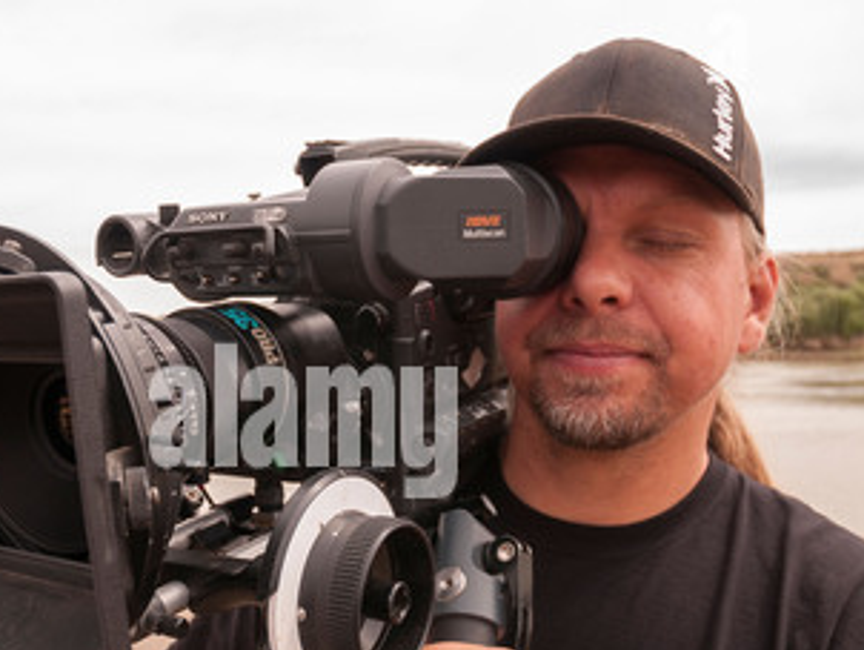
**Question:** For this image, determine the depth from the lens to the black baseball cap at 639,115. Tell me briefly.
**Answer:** 88.1 cm.

